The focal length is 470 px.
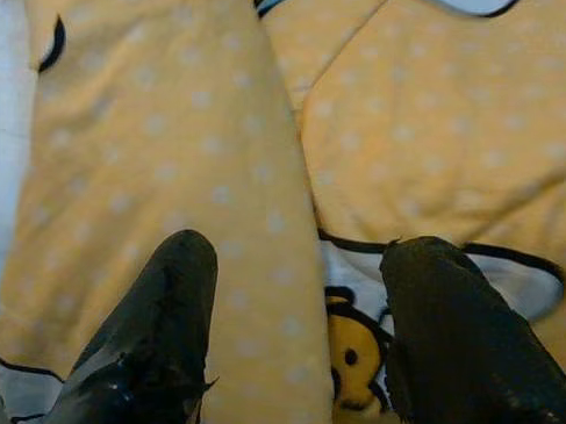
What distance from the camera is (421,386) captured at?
8.1cm

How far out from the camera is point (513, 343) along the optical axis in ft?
0.218

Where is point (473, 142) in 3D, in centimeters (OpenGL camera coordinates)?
(10.9, 4.0, -27.5)

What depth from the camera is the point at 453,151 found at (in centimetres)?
27.3

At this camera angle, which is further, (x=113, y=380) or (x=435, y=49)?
(x=435, y=49)

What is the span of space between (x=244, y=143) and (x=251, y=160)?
0.010 metres

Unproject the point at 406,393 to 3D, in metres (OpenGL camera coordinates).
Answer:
(0.022, -0.033, -0.086)

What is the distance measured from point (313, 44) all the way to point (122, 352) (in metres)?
0.296

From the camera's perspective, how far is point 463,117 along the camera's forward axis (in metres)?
0.282

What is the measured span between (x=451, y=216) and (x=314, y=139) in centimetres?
8.9

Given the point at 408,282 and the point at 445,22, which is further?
the point at 445,22

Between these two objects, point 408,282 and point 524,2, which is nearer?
point 408,282

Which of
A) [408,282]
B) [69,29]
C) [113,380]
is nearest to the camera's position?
[113,380]

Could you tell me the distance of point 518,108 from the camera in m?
0.283

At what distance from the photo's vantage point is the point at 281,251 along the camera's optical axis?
0.835 ft

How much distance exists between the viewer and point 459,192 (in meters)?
0.266

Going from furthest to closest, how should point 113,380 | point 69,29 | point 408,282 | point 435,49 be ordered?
1. point 435,49
2. point 69,29
3. point 408,282
4. point 113,380

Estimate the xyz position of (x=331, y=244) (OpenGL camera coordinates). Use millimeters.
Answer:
(28, -19, -271)

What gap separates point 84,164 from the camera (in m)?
0.252

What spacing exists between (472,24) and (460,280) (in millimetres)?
297

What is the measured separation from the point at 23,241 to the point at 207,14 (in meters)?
0.171

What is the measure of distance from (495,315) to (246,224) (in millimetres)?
185

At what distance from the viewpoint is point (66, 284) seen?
0.263m
